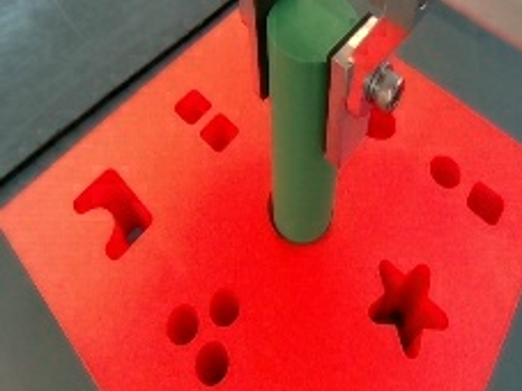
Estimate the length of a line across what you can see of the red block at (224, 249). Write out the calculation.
Physical size: about 24.3 cm
Endpoints: (38, 180), (497, 350)
Size in the image = sqrt((497 - 38)^2 + (350 - 180)^2) = 489 px
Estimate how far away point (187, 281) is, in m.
0.17
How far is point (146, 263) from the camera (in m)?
0.18
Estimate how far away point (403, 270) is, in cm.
17.9
